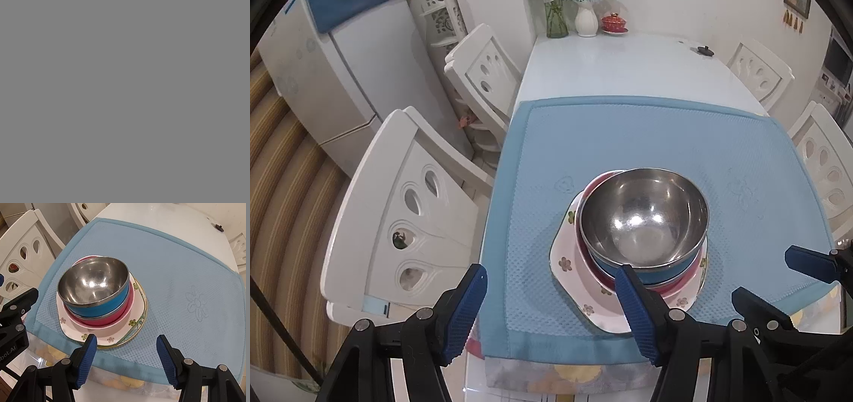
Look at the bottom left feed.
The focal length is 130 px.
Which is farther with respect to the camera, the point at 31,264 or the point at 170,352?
the point at 31,264

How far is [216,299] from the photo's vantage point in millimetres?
303

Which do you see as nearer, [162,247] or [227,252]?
[162,247]

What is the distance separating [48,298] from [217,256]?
632 millimetres

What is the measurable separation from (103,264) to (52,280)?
0.173 m

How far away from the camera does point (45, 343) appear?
0.239 m

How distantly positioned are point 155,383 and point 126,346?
10.6 cm

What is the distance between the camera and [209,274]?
33.4cm

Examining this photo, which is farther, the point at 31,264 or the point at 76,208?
the point at 76,208

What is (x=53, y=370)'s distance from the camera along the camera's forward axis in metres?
0.063

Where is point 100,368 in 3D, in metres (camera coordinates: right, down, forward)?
(-0.046, 0.133, 0.224)

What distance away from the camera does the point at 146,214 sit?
0.459 m

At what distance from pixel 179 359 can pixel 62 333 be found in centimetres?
24.0

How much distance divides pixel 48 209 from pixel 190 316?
3.462ft

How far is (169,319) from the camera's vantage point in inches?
10.55

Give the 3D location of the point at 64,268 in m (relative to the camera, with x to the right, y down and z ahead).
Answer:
(-0.159, -0.092, 0.303)

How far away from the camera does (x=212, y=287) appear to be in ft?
1.038

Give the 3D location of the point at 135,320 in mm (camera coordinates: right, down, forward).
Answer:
(23, 34, 233)

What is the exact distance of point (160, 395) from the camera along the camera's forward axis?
8.21 inches

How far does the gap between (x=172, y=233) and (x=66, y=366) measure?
1.703ft

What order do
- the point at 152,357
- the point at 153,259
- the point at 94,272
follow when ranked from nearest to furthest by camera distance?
the point at 94,272 → the point at 152,357 → the point at 153,259

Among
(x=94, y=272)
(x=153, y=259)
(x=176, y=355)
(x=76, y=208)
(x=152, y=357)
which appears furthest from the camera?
(x=76, y=208)

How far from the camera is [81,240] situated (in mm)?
348
